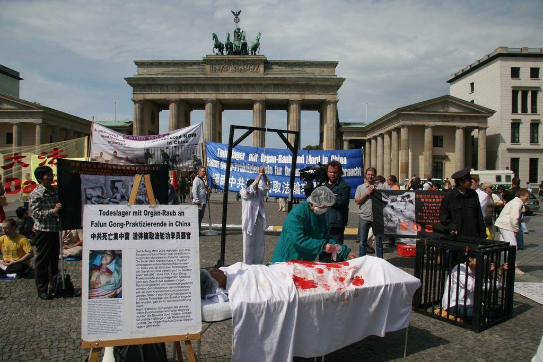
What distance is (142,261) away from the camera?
2.81m

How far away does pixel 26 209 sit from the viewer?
28.9 feet

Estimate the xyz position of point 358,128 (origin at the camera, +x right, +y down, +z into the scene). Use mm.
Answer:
(14538, -8749, 60500)

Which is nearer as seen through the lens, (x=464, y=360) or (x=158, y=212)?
(x=158, y=212)

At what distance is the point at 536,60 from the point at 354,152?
54286mm

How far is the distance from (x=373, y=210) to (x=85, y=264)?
6112 mm

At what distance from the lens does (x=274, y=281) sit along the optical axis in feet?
11.0

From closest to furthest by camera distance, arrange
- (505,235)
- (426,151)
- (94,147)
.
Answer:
(505,235), (94,147), (426,151)

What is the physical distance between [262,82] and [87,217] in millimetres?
50179

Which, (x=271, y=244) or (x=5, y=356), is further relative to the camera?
(x=271, y=244)

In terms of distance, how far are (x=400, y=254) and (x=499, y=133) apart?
49.6m

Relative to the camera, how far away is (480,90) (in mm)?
53594

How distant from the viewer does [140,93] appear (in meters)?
51.5

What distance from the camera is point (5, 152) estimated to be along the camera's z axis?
12.2m

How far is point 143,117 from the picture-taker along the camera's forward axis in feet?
171

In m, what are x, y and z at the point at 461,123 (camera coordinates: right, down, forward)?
(24.76, -7.55, 47.41)

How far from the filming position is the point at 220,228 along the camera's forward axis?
12906 millimetres

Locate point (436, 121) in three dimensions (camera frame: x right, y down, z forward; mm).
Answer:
(21643, -7782, 47562)

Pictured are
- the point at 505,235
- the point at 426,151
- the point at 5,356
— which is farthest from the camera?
the point at 426,151

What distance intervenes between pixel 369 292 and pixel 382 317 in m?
0.37

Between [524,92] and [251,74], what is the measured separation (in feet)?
122

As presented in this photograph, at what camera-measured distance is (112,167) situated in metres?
5.58

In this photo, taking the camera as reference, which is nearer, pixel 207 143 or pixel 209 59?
pixel 207 143
